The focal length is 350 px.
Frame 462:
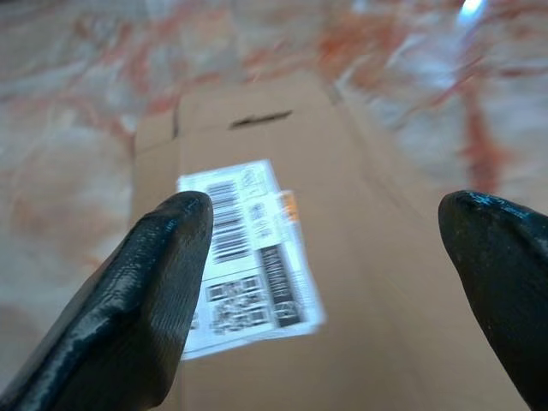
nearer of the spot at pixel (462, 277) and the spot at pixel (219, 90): the spot at pixel (462, 277)
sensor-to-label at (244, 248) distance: 154 millimetres
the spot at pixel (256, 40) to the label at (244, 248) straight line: 271 millimetres
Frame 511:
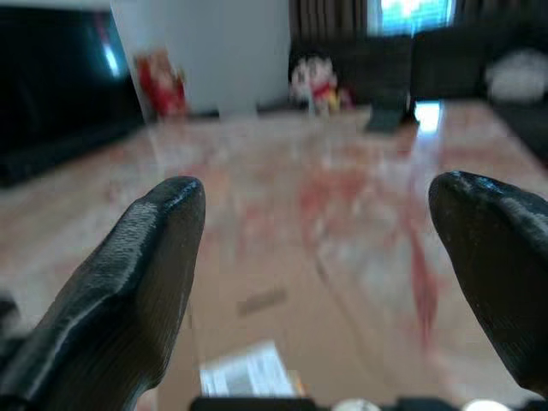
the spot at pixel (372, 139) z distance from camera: 650 millimetres
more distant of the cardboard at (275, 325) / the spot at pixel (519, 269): the cardboard at (275, 325)
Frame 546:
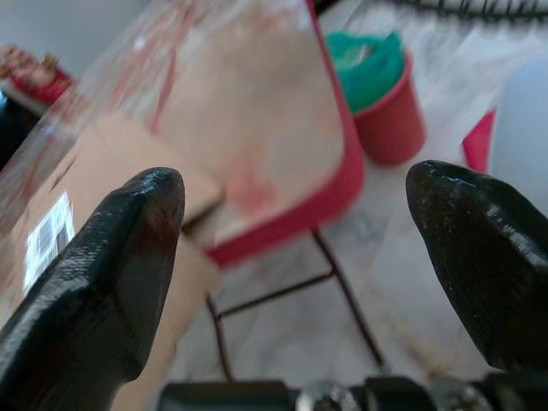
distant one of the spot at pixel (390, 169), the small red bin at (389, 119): the spot at pixel (390, 169)
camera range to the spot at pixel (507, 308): 62 millimetres
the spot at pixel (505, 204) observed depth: 65 millimetres
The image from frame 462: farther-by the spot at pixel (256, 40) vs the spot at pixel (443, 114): 115 millimetres
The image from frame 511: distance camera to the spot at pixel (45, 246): 425 millimetres
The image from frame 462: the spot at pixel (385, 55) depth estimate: 311 millimetres
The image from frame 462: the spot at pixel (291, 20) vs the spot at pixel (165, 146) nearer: the spot at pixel (165, 146)
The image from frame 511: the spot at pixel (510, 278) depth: 69 millimetres
